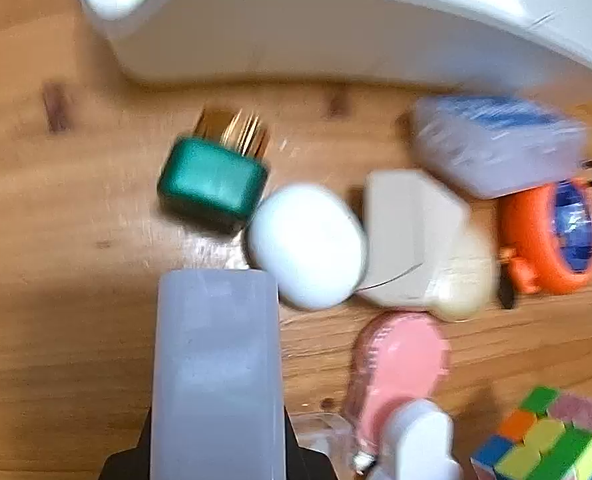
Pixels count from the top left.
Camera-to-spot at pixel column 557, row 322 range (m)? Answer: roughly 0.232 m
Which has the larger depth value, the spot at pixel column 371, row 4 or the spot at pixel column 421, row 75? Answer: the spot at pixel column 421, row 75
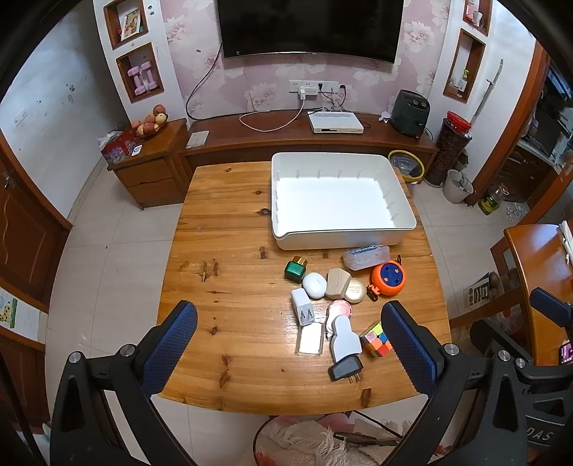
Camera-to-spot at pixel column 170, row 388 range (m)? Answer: roughly 0.320 m
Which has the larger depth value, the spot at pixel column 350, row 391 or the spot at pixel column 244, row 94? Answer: the spot at pixel column 244, row 94
